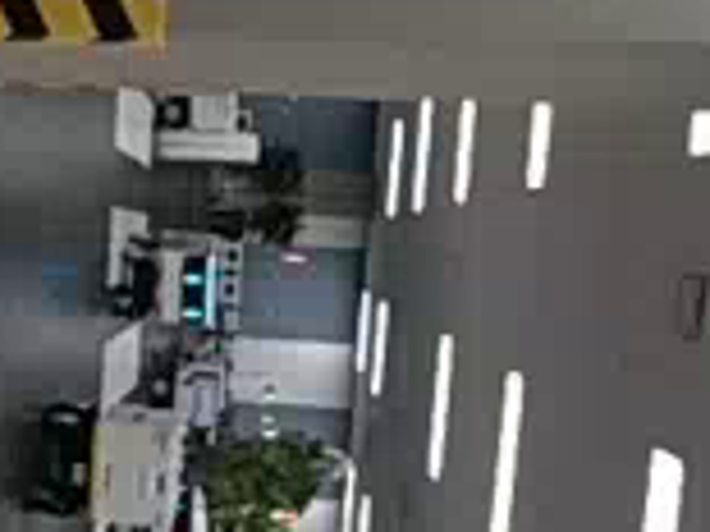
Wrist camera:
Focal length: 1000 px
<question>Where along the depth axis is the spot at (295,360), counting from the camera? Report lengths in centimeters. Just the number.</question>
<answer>973.3</answer>
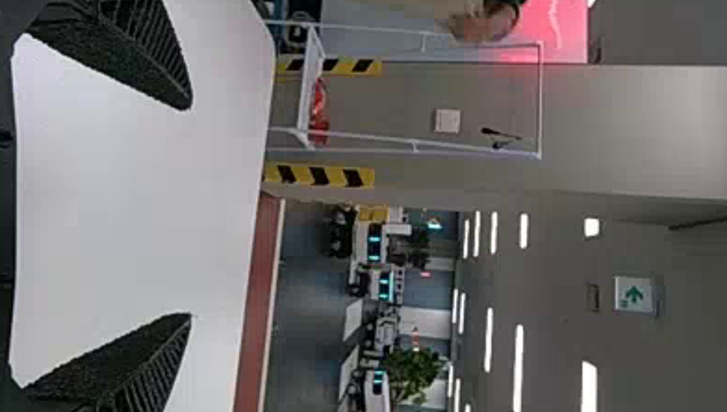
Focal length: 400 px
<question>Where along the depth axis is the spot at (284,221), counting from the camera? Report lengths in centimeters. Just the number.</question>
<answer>327.6</answer>
